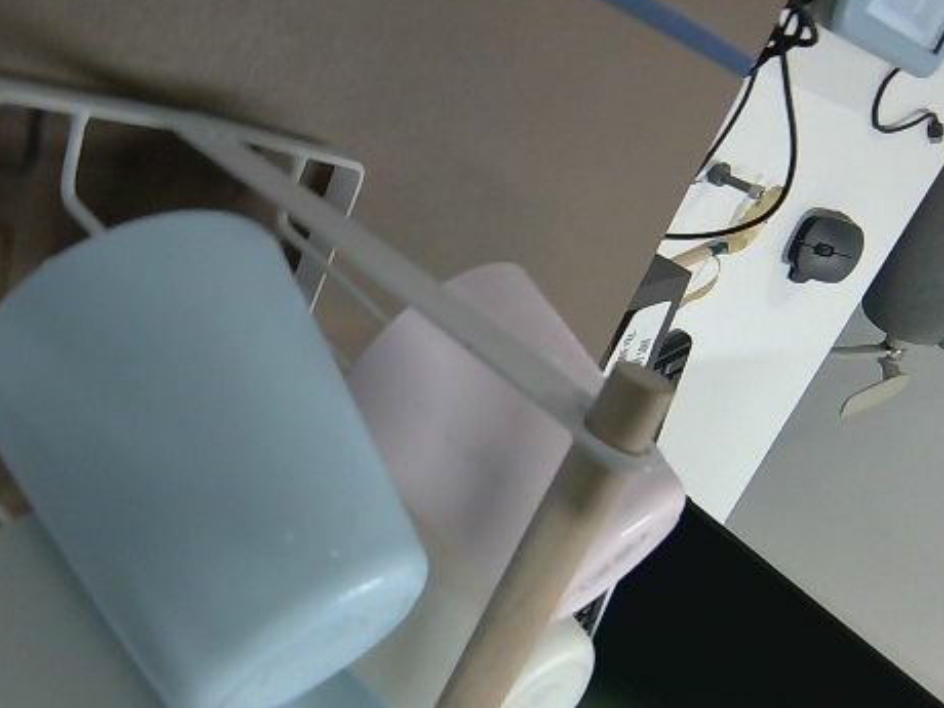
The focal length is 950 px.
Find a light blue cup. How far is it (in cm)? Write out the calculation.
Position in the image: (159, 395)
Edge pixels: (75, 247), (336, 669)
Size in the image = sqrt((336 - 75)^2 + (669 - 247)^2) = 496 px
True size ≈ 9.9 cm
Depth = focal length * true size / size in the image = 950 * 9.9 / 496 = 19.0 cm
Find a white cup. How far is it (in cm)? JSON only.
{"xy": [17, 688], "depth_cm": 19.7}
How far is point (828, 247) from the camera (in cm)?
87.9
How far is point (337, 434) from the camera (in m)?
0.184
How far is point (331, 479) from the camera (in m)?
0.176
